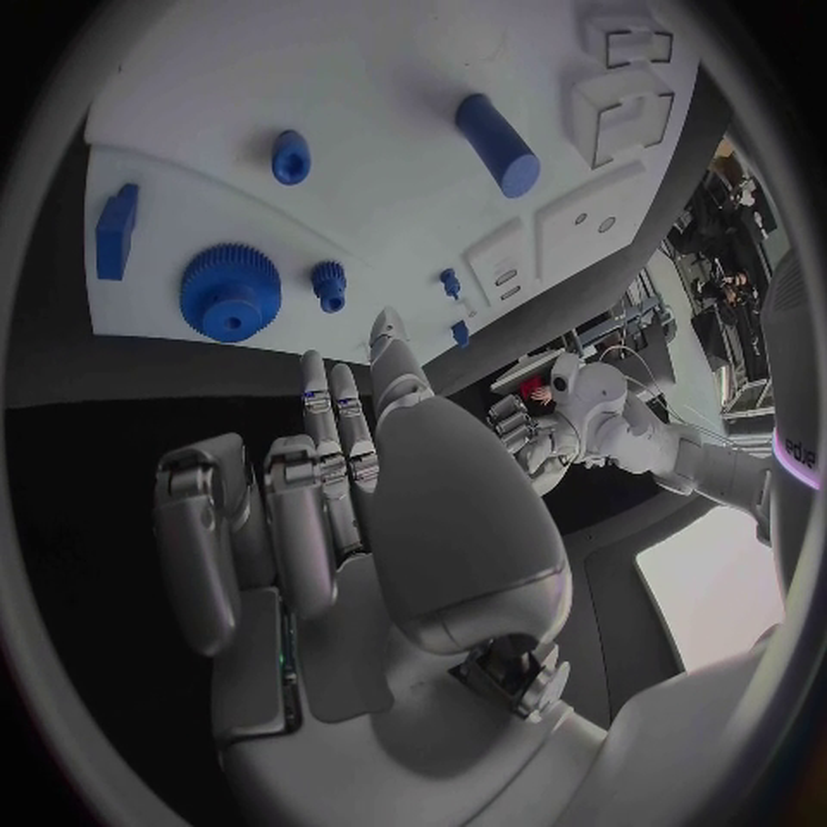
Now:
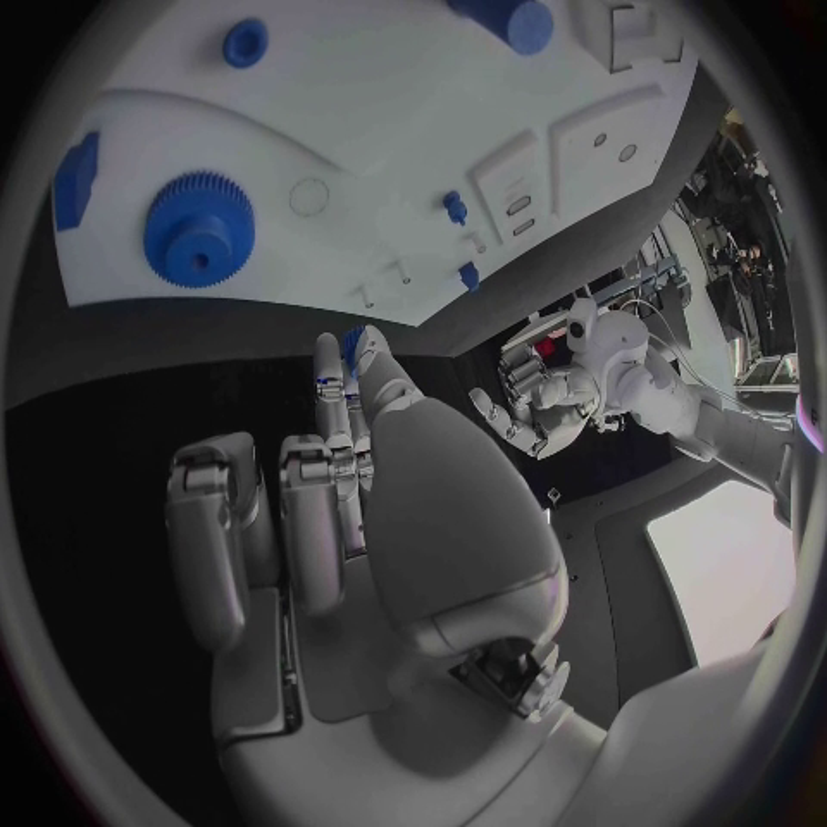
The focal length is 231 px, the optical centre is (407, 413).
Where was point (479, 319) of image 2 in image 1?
[469, 365]
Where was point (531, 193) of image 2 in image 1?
[517, 267]
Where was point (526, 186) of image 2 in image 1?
[513, 263]
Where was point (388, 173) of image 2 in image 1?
[395, 258]
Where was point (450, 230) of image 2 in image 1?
[445, 298]
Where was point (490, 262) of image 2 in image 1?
[479, 321]
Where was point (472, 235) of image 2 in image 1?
[464, 300]
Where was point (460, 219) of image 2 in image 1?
[454, 294]
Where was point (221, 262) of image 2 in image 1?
[251, 325]
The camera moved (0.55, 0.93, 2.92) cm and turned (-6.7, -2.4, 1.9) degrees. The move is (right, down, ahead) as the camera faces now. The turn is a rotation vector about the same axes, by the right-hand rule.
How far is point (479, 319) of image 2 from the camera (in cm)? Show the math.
Same point in image 1: (469, 365)
Lens distortion: too large to triangulate
Depth ≈ 47.0 cm
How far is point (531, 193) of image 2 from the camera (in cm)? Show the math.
Same point in image 1: (517, 267)
Lens distortion: too large to triangulate
Depth ≈ 14.4 cm
